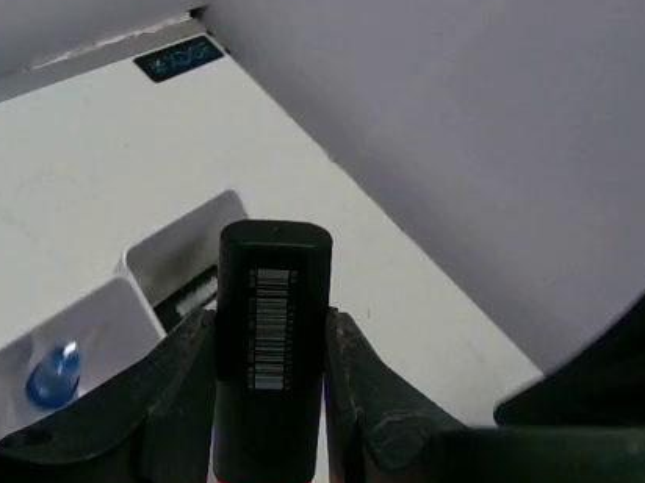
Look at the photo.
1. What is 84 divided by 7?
84 divided by 7 is 12.
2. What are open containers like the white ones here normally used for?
Holding or sorting small items
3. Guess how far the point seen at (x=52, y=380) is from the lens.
I'd say 10.6in.
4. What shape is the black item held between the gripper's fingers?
It is an upright block, roughly rectangular with rounded corners.
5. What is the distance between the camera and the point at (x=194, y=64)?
Around 24.7in.
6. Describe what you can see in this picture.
A dark gripper is holding a black object with a barcode label above a white surface. Beneath it are white open containers, one with a shiny blue item inside, and a small dark label lies near the far corner. A plain greyish-purple surface fills the right side of the view.
